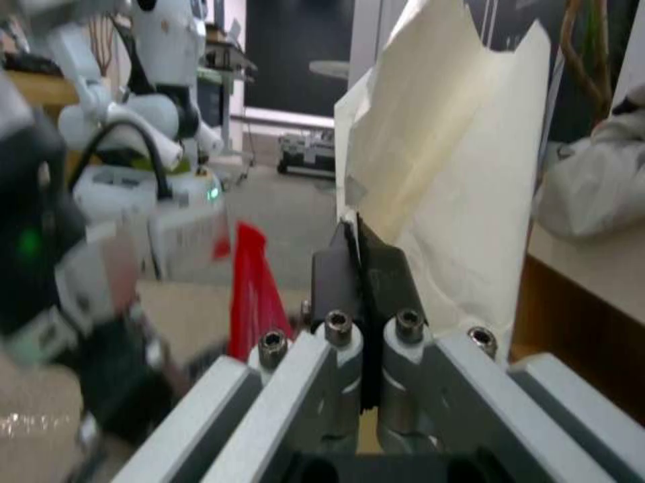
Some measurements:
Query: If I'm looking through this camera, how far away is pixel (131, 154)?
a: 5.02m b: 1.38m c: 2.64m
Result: b
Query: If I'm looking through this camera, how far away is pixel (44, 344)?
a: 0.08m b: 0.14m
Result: b
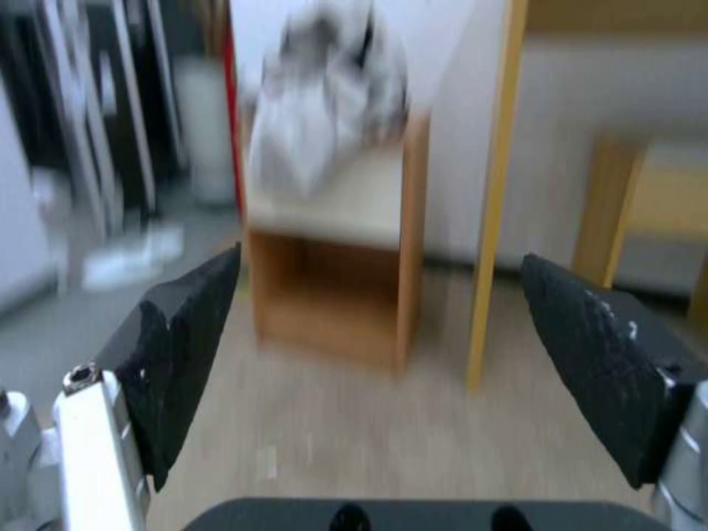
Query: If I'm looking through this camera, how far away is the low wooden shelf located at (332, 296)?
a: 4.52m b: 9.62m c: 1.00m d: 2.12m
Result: c
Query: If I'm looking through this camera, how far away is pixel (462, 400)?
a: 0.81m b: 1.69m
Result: a
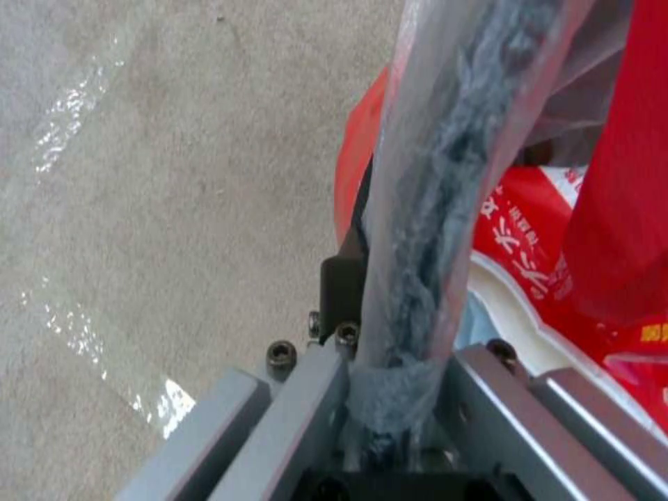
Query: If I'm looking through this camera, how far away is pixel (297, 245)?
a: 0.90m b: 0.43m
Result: b
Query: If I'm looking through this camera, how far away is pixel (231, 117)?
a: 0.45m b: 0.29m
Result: a
